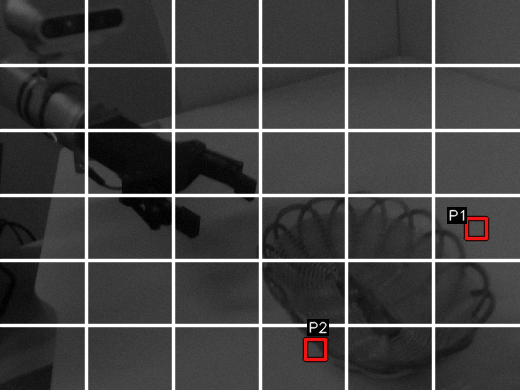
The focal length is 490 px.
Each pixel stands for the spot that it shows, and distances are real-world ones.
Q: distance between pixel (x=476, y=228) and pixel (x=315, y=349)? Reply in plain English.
Somewhere around 17.5 cm.
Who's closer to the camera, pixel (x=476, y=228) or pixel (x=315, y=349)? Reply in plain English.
The nearer one is pixel (x=315, y=349).
